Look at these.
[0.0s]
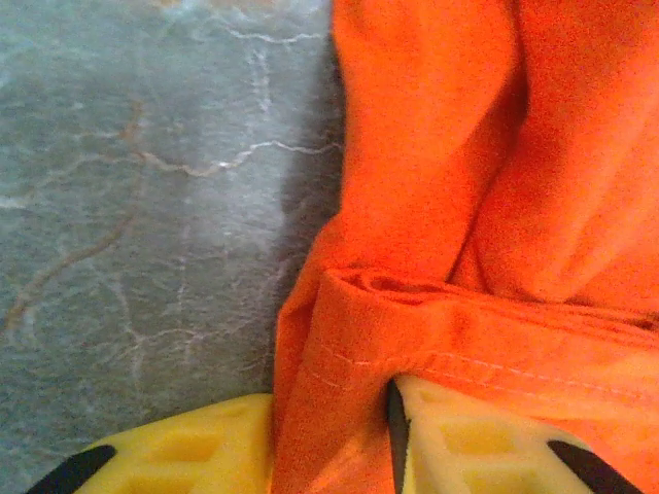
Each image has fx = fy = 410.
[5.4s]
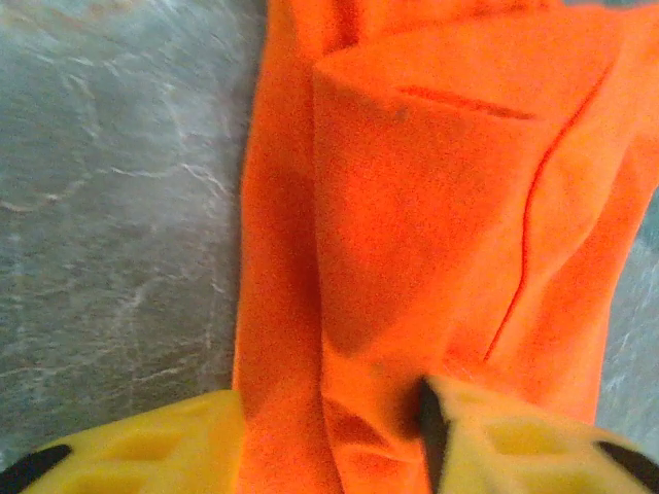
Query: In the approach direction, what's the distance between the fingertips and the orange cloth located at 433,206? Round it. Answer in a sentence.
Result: Only counting the approach direction, the orange cloth located at 433,206 is forward of the fingertip plane by 0.02 metres.
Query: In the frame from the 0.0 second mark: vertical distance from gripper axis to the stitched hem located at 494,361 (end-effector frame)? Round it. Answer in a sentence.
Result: From the hand camera's perspective, the stitched hem located at 494,361 is offset from the gripper centerline by 0.01 metres up.
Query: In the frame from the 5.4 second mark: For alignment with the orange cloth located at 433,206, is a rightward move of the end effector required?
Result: Yes
